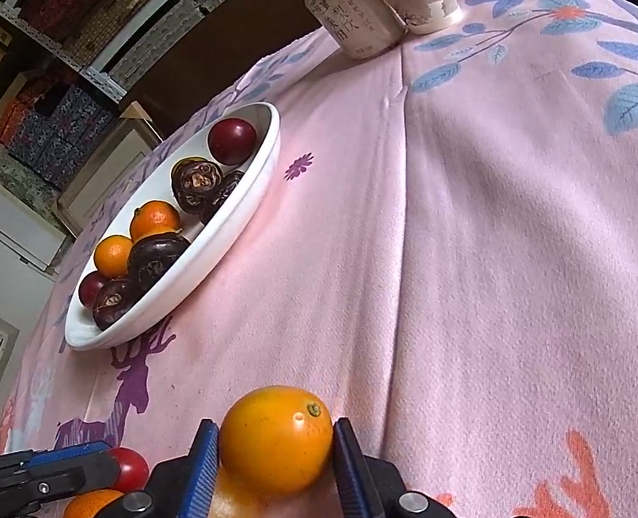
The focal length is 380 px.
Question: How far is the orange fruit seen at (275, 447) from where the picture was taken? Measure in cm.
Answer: Roughly 9.7 centimetres.

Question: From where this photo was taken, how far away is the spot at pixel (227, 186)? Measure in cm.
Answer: Roughly 23.0 centimetres from the viewpoint.

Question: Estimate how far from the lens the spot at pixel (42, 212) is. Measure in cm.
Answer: It's about 137.6 centimetres away.

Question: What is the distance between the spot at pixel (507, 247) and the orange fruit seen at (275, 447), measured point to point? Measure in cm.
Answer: Just about 10.2 centimetres.

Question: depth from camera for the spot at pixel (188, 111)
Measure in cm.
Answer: 118.2 centimetres, roughly.

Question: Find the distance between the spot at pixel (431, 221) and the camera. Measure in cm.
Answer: About 15.6 centimetres from the camera.

